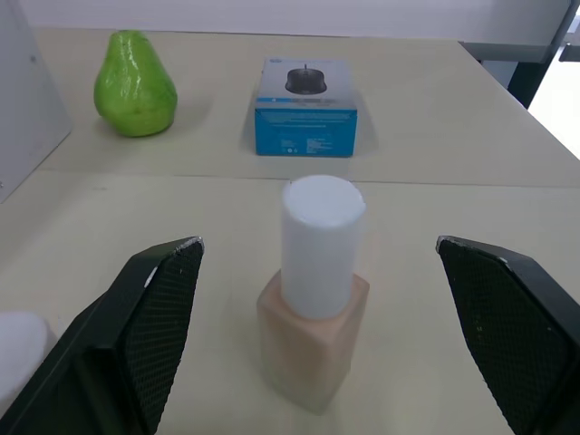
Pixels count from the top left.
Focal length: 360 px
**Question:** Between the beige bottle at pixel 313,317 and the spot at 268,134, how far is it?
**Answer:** 201 mm.

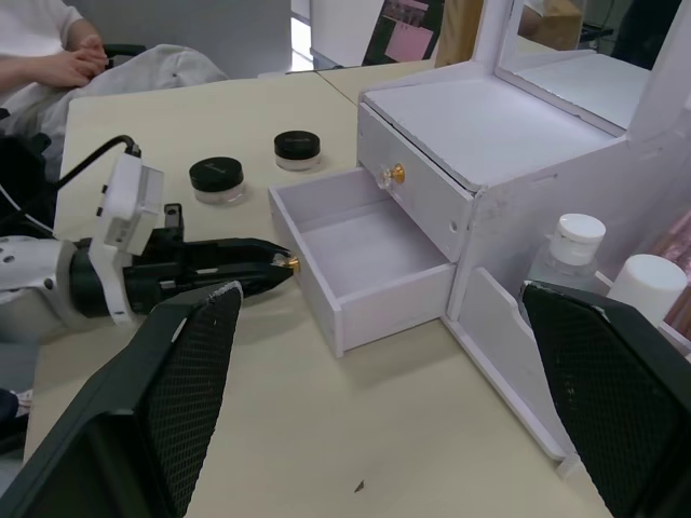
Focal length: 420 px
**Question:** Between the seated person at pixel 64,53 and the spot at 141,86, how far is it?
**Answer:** 234 mm.

